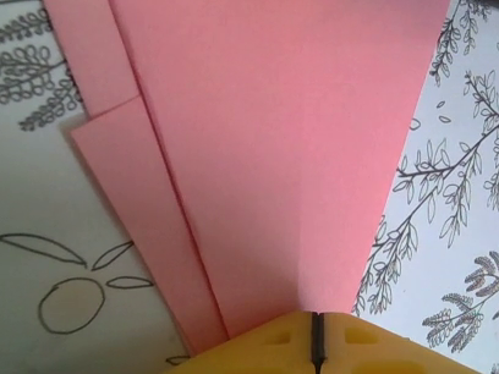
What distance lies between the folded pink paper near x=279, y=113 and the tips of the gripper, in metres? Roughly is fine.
0.04

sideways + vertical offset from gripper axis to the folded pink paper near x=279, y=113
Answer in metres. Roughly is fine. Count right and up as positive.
(-0.01, 0.04)

